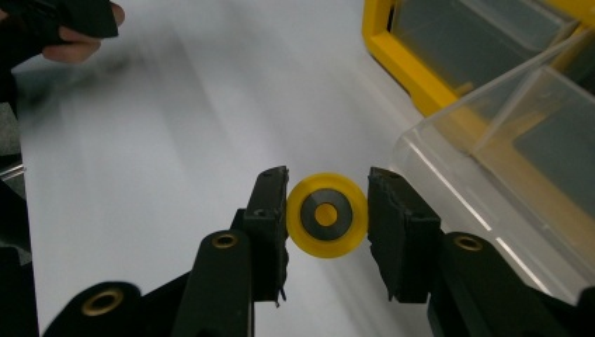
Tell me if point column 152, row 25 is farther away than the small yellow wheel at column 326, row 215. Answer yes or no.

yes

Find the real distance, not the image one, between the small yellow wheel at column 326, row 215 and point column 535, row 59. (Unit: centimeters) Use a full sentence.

A string stretched from the small yellow wheel at column 326, row 215 to point column 535, row 59 would measure 11.5 cm.

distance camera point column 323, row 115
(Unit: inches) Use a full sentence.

Point column 323, row 115 is at a depth of 9.9 in.

